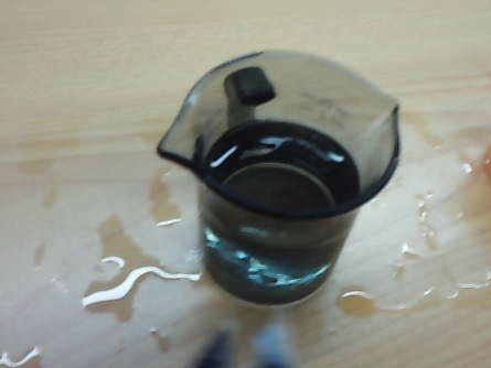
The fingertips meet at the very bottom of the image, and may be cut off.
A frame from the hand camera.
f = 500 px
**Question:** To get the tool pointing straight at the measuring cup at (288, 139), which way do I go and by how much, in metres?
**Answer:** You'd go 0.007 metres right and 0.002 metres up.

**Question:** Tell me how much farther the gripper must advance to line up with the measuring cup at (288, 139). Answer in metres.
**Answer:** The measuring cup at (288, 139) is 0.083 metres ahead.

